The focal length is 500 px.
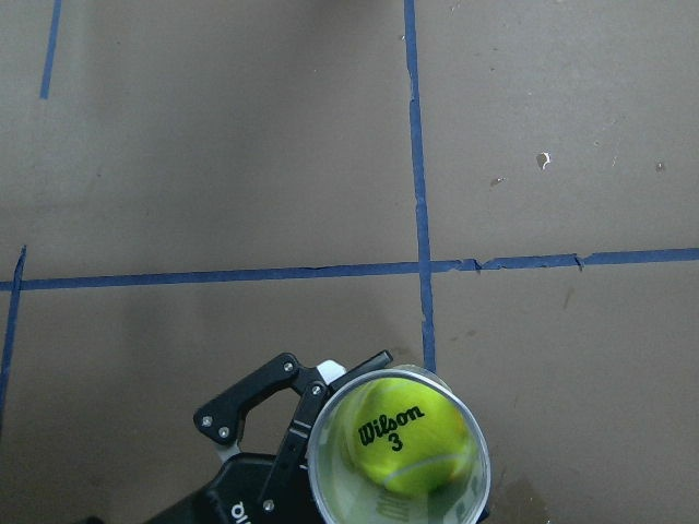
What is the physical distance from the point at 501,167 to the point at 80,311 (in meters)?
0.414

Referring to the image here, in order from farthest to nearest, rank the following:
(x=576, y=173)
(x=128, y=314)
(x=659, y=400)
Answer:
1. (x=128, y=314)
2. (x=576, y=173)
3. (x=659, y=400)

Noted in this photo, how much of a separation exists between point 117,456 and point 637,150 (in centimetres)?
52.4

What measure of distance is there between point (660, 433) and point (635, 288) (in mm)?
112

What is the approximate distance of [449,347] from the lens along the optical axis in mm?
420

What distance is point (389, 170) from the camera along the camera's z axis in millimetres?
463

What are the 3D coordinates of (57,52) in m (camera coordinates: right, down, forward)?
(-0.323, -0.229, 0.554)

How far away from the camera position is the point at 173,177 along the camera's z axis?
1.630ft

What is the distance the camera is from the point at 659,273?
40.8cm

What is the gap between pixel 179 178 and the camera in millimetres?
495

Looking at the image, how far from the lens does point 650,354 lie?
395mm

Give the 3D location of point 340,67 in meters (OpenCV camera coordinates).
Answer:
(-0.010, -0.190, 0.495)

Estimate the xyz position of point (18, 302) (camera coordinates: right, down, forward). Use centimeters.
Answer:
(-32.5, 4.2, 49.2)

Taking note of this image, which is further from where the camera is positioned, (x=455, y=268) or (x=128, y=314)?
(x=128, y=314)

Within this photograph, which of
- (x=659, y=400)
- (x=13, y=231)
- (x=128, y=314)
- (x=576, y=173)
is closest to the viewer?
(x=659, y=400)

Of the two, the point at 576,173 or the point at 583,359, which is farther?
the point at 576,173

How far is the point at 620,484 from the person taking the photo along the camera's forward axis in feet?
1.241

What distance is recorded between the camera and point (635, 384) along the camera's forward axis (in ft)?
1.287

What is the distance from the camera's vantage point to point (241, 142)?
19.41 inches

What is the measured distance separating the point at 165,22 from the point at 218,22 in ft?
0.202

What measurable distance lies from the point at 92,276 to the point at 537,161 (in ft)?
1.404

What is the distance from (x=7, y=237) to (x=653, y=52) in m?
0.643

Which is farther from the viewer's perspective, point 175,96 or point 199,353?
point 175,96
